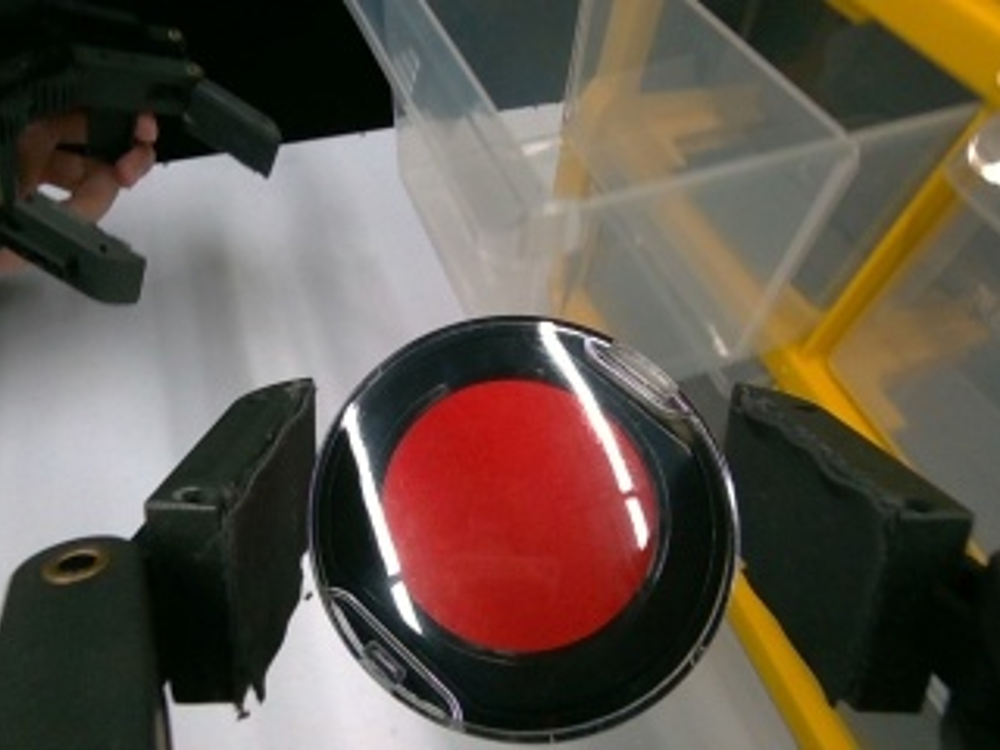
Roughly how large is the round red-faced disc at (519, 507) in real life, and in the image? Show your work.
True size ≈ 3.2 cm
Endpoints: (491, 384), (552, 645)
Size in the image = √((552 - 491)² + (645 - 384)²) = 268 px
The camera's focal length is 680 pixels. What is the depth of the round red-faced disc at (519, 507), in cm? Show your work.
Depth = focal length × true size / size in the image = 680 × 3.2 / 268 = 8.1 cm
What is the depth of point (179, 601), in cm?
6.8
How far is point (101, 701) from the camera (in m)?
0.049
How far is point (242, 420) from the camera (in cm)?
8.6
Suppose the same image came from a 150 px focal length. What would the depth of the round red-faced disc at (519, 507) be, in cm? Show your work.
Depth = focal length × true size / size in the image = 150 × 3.2 / 268 = 1.8 cm
